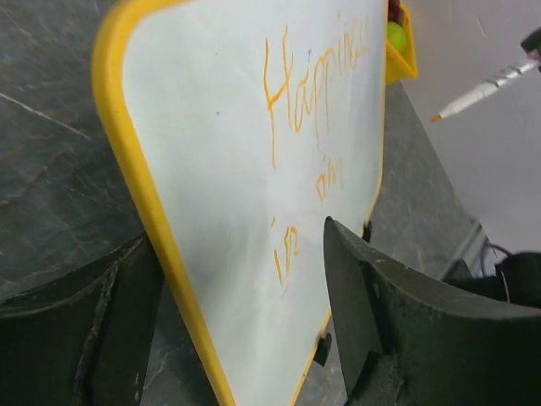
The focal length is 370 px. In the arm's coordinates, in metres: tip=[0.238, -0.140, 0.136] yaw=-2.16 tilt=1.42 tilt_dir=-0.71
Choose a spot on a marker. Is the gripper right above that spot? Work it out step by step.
Marker: at (513, 73)
Where the gripper would land: (234, 235)
Offset right in the picture ≈ 0.159 m
Offset up in the picture ≈ 0.122 m
Picture right, in the arm's axes = (cos(yaw), sin(yaw)) = (cos(-2.16), sin(-2.16)) = (-0.556, -0.831)
Picture up, in the arm's axes = (-sin(yaw), cos(yaw)) = (0.831, -0.556)
Move = offset right · picture right + offset up · picture up = 0.159 · (-0.556, -0.831) + 0.122 · (0.831, -0.556) = (0.013, -0.200) m
Goal = tip + move = (0.238, -0.140) + (0.013, -0.200) = (0.251, -0.340) m
Distance to move = √(0.013² + (-0.200)²) = 0.200 m
Lined up (within 0.02 m)? 0.200 ≥ 0.02, so no
